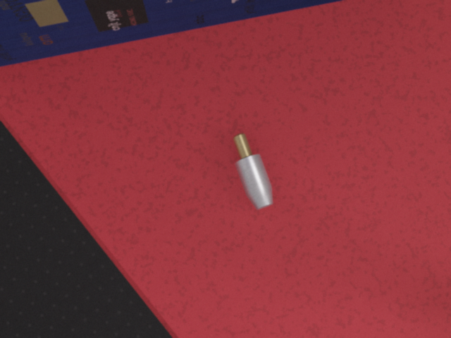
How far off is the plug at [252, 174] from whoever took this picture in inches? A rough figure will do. 14 in
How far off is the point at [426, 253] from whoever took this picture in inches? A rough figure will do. 14 in
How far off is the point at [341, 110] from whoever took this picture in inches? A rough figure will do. 14 in
